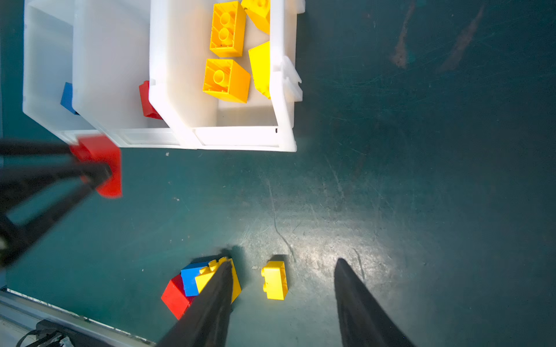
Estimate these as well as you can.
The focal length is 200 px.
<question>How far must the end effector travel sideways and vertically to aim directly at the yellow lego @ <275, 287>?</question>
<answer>0.002 meters left and 0.122 meters down to line up with the yellow lego @ <275, 287>.</answer>
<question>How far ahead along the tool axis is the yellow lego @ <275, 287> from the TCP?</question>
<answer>Roughly 0.070 meters.</answer>
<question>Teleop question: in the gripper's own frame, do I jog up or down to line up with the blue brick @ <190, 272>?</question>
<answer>In the end effector's frame, the vertical direction toward the blue brick @ <190, 272> is down.</answer>
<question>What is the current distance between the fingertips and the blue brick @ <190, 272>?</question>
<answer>I'd put it at 0.202 meters.</answer>
